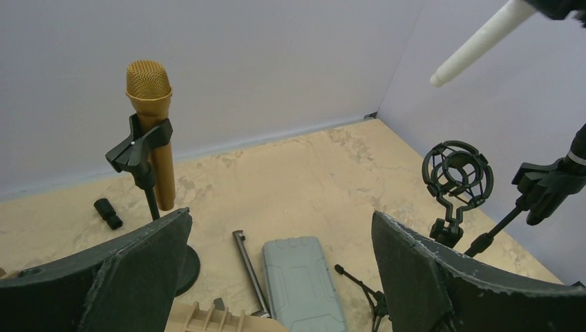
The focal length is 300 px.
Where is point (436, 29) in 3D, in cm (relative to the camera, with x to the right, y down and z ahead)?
(40.1, -40.1, 84.8)

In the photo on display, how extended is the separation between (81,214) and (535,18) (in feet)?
3.495

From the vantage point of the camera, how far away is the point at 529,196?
1.512 feet

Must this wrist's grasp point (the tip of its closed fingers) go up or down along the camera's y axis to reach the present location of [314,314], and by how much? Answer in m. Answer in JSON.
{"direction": "down", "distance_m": 0.222}

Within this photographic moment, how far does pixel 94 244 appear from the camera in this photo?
0.565m

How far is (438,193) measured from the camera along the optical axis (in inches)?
15.21

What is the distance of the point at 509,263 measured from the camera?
715 mm

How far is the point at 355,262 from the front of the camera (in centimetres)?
64.1

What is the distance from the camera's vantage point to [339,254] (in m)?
0.649

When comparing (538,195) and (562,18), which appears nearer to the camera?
(562,18)

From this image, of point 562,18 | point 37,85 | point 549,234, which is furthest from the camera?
point 549,234

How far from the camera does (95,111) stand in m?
0.600

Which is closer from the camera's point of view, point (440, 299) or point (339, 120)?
point (440, 299)

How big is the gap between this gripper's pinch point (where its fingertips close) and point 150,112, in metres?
0.268

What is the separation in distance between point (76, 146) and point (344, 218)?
619 millimetres

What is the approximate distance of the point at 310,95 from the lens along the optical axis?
880 millimetres

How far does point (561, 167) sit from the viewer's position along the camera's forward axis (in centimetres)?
43.8

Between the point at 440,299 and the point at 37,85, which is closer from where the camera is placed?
the point at 440,299

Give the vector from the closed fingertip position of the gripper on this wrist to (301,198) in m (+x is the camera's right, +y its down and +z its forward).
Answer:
(0.018, 0.049, 0.596)

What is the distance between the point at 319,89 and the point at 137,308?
84.1 centimetres

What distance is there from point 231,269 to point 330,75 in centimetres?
59.2

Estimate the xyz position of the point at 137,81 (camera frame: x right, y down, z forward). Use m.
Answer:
(-0.173, -0.094, 0.318)

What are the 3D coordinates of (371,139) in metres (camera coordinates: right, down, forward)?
(0.244, -0.097, 0.980)

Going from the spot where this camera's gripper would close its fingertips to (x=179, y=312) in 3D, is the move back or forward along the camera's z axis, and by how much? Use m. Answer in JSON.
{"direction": "forward", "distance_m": 0.174}

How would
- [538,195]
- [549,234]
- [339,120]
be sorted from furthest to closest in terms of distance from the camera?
[339,120], [549,234], [538,195]

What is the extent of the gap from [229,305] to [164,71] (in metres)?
0.407

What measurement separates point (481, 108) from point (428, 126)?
17.5cm
